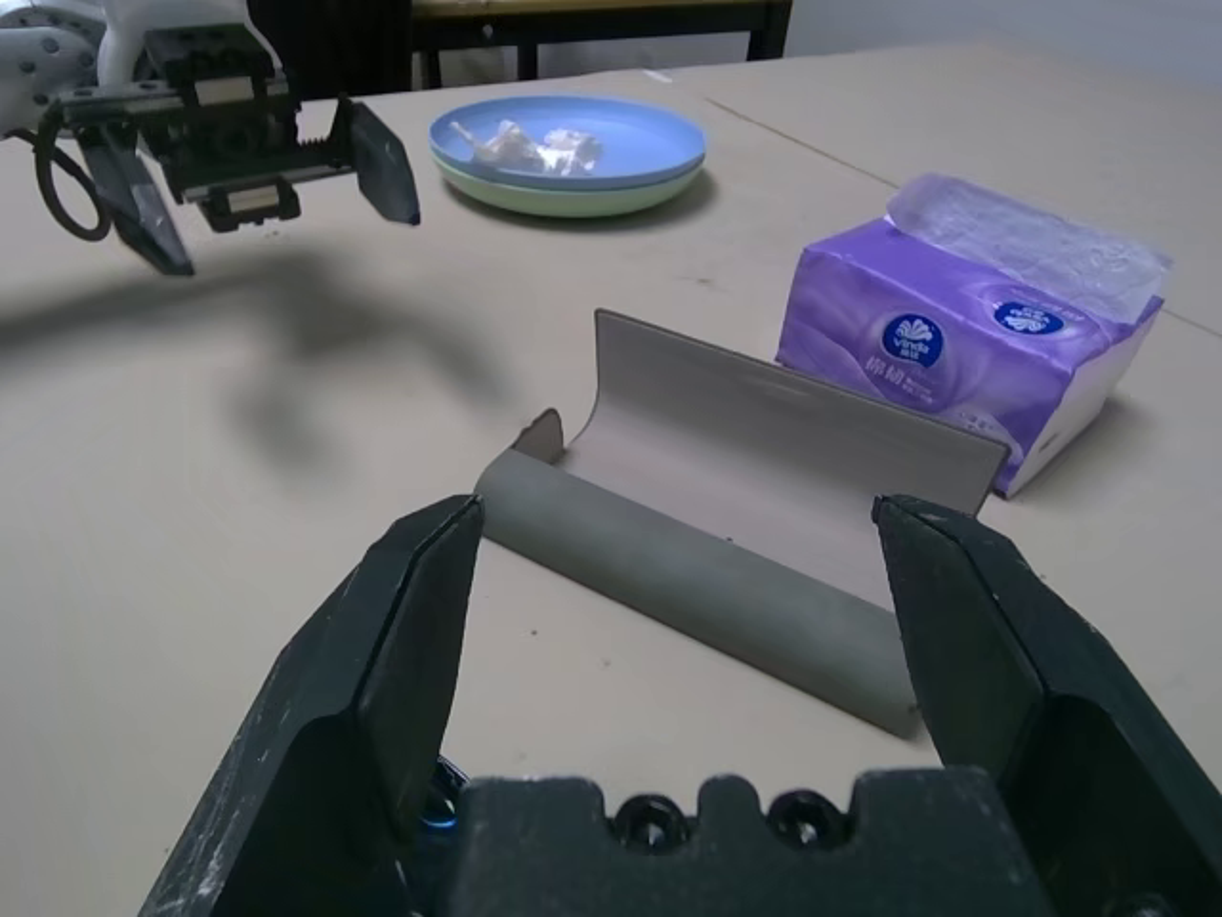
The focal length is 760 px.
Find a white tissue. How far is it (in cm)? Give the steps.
Pixel: (1104, 276)
Opposite edges: (900, 192), (1155, 294)
Size in pixels = sqrt((1155 - 900)**2 + (294 - 192)**2) = 275 px
True size ~ 10.6 cm
Distance from the camera = focal length * true size / size in pixels = 760 * 10.6 / 275 = 29.3 cm
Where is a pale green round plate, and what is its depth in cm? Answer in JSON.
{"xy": [575, 205], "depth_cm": 46.2}
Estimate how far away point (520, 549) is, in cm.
25.6
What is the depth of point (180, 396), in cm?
31.4
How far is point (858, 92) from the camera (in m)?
0.800
